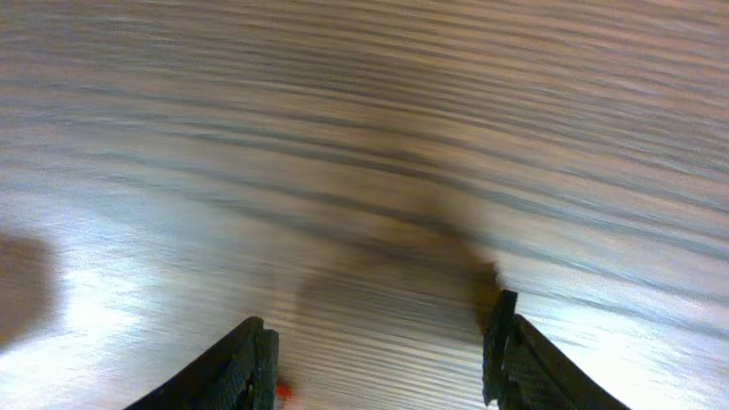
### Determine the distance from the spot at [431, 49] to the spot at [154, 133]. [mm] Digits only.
72

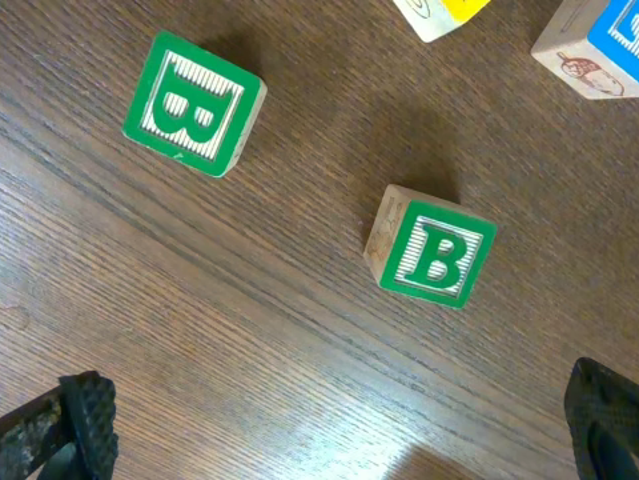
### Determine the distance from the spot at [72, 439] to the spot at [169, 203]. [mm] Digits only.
93

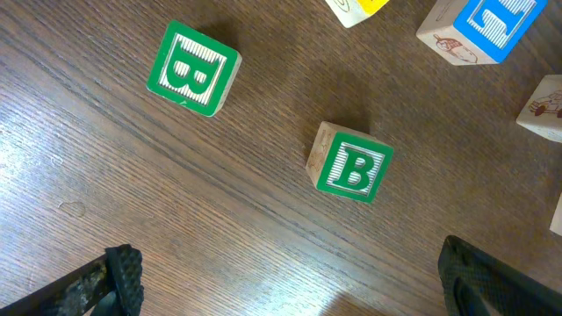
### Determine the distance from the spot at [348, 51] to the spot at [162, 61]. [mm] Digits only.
92

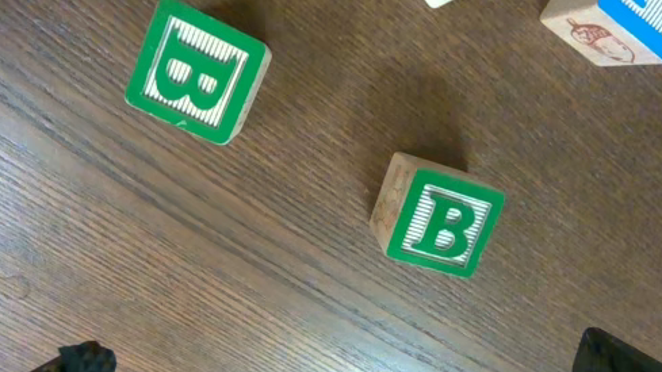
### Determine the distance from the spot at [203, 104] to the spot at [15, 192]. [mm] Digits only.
85

